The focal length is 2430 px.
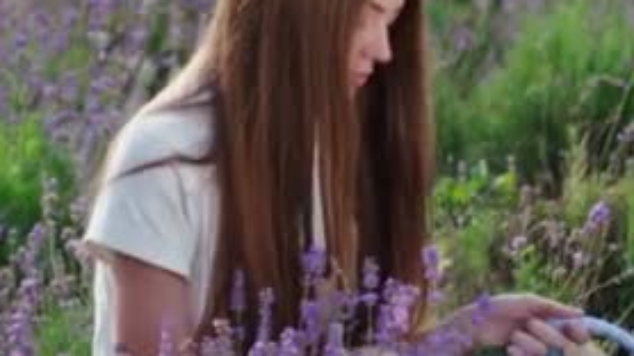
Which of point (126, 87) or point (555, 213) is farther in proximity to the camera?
point (126, 87)

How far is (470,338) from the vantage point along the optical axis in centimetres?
346

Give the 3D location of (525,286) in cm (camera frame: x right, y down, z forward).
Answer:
(40, 21, 470)

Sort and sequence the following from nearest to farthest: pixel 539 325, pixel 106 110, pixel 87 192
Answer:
pixel 539 325, pixel 87 192, pixel 106 110

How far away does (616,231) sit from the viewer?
5.11 metres

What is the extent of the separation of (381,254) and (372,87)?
0.95ft

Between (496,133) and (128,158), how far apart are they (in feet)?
7.04

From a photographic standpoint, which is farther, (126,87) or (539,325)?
(126,87)

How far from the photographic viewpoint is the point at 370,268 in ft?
11.7

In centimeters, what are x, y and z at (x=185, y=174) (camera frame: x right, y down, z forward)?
(-20, -1, 380)

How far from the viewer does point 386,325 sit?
339cm

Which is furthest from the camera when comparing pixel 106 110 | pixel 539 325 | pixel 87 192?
pixel 106 110

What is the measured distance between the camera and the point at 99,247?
12.3ft

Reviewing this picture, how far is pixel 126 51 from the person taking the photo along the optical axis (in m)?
6.37

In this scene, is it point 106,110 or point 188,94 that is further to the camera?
point 106,110

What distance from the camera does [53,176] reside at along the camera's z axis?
5330mm

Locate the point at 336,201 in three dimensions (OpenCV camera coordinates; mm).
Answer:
(31, 38, 3900)

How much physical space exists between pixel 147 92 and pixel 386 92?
211 centimetres

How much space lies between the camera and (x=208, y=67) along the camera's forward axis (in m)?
3.87

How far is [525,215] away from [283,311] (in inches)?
44.4

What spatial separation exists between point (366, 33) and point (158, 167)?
0.39 meters

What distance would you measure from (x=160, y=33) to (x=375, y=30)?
119 inches

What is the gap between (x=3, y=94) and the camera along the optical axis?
5.61 metres
